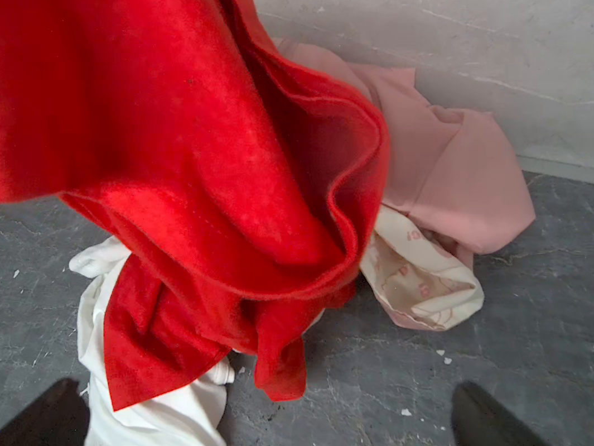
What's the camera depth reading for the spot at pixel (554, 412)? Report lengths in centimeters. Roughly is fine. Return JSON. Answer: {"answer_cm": 30}
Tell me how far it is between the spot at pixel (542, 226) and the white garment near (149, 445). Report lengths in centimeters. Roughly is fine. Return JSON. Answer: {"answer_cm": 39}
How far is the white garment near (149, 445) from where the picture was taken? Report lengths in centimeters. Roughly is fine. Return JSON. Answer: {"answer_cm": 31}
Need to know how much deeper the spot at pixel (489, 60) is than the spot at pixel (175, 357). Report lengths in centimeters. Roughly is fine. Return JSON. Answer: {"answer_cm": 6}
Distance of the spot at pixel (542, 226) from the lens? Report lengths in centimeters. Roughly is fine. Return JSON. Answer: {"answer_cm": 37}
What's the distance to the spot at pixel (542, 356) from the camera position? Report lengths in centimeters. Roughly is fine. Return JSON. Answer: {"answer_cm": 32}
